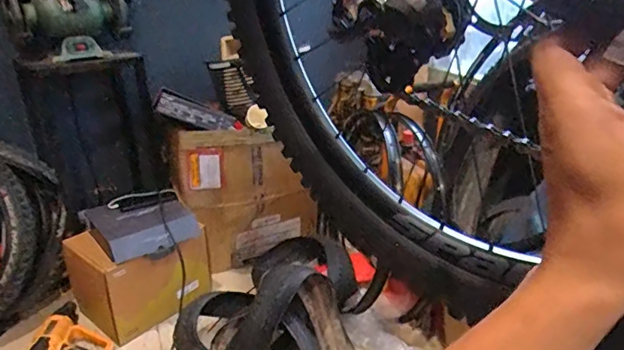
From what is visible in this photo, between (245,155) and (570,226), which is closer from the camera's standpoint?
(570,226)

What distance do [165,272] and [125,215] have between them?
20.6 centimetres

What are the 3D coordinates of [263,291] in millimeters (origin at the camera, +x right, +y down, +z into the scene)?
(-119, 284, 1161)

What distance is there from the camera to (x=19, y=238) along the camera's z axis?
1.300 meters

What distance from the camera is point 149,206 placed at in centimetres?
140.6

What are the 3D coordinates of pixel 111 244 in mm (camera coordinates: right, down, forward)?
(-524, 182, 1240)

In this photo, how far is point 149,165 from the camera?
1.841 meters

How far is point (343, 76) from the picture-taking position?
170.6cm

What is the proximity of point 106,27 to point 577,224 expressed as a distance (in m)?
1.498

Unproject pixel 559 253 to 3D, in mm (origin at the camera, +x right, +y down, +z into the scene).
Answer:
(116, 37, 221)

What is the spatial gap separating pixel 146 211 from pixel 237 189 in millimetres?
274

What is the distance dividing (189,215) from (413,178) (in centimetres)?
66.0

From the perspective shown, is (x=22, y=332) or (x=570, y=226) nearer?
(x=570, y=226)

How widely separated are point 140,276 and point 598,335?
4.130ft

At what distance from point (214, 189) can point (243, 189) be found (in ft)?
0.289

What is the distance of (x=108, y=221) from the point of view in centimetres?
138.0

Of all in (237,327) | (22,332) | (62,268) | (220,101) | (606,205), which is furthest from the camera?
(220,101)

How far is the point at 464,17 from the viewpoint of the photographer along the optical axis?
0.994 ft

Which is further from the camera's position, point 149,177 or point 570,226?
point 149,177

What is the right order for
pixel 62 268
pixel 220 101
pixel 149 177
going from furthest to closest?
1. pixel 149 177
2. pixel 220 101
3. pixel 62 268

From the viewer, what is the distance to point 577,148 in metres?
0.214

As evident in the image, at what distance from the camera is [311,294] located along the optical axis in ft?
4.324

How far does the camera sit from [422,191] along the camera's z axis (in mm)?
1433
